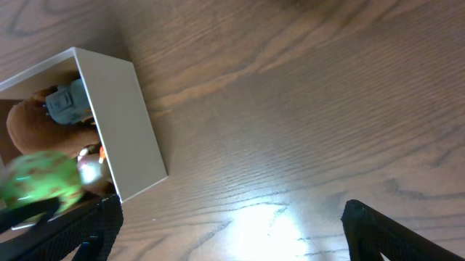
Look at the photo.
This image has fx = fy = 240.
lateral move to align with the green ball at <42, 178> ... 0.234 metres left
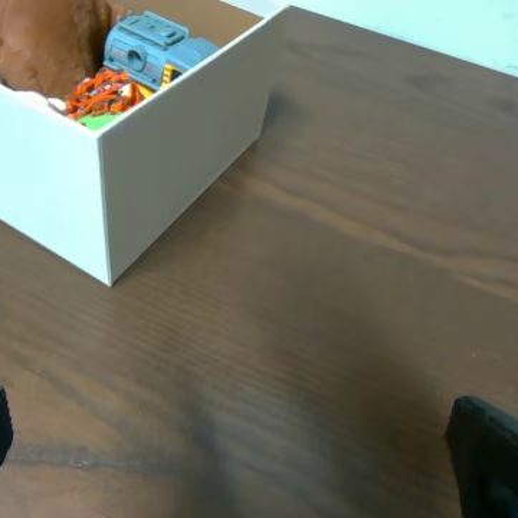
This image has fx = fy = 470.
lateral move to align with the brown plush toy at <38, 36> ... 0.118 metres left
